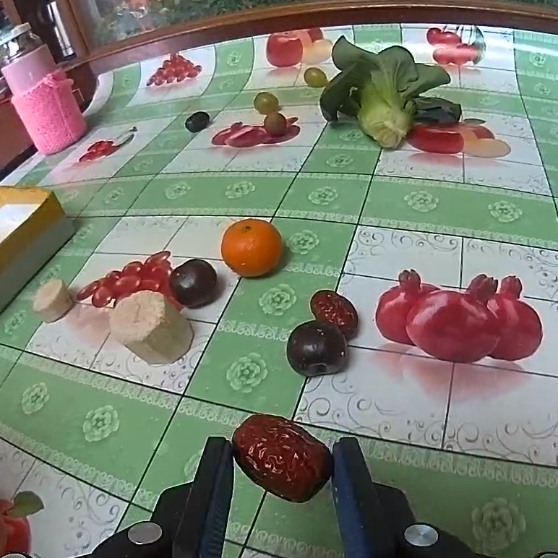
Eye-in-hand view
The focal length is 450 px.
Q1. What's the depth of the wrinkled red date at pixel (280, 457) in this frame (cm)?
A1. 11.5

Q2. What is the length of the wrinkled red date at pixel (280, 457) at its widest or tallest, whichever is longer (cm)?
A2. 2.9

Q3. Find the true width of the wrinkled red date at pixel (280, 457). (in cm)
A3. 2.0

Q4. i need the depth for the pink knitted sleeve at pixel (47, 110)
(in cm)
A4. 45.7

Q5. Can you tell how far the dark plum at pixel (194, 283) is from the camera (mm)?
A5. 242

